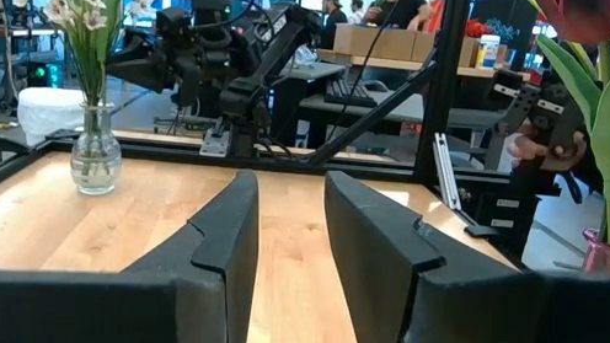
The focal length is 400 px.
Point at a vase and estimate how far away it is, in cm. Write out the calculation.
Position in the image: (97, 148)
Opposite edges: (73, 150), (119, 150)
Size in the image = 119 - 73 = 46 px
Actual size ≈ 6.5 cm
Distance from the camera = focal length · actual size / size in the image = 400 · 6.5 / 46 = 56.5 cm
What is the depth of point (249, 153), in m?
0.788
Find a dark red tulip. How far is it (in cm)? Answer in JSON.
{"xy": [587, 6], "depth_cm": 21.3}
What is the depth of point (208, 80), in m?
0.680
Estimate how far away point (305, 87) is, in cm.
123.2
